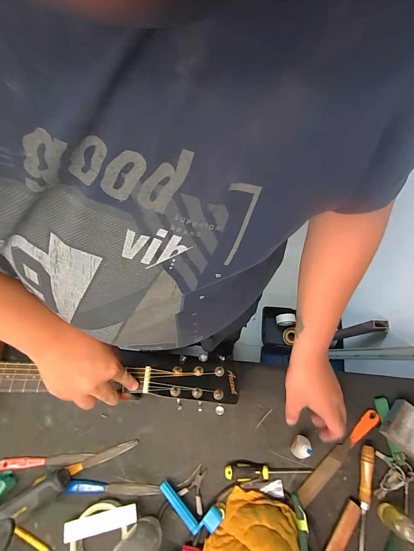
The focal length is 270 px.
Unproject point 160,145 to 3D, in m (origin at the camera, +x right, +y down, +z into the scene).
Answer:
(-0.026, -0.077, 0.161)

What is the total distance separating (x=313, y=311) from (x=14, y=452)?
2.015 ft

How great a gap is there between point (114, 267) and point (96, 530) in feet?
1.63

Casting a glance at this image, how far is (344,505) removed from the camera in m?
0.43

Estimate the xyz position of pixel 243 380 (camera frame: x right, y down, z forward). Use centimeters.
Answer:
(7.6, 21.4, 54.4)

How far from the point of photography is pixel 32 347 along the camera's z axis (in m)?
0.35

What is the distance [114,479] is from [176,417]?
0.15 m

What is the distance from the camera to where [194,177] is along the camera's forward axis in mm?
172

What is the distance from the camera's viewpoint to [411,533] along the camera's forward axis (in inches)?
14.10

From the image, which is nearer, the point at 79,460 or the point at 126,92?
the point at 126,92

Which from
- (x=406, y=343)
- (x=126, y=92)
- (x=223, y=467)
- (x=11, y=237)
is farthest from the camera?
(x=406, y=343)

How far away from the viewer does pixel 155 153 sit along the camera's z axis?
0.16 meters

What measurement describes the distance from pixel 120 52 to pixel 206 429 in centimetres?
55.7

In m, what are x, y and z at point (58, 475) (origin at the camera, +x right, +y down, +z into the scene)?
(-0.256, 0.348, 0.482)

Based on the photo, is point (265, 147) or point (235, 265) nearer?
point (265, 147)

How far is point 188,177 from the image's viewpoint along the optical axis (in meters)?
0.17

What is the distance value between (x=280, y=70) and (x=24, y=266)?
277 mm

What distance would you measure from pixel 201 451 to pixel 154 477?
93 mm

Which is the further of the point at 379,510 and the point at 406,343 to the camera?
the point at 406,343

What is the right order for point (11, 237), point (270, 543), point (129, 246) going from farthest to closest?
point (270, 543) → point (11, 237) → point (129, 246)

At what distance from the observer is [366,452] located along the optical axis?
45.2cm

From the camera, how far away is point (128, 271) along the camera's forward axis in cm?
24.3

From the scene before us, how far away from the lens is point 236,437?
504mm
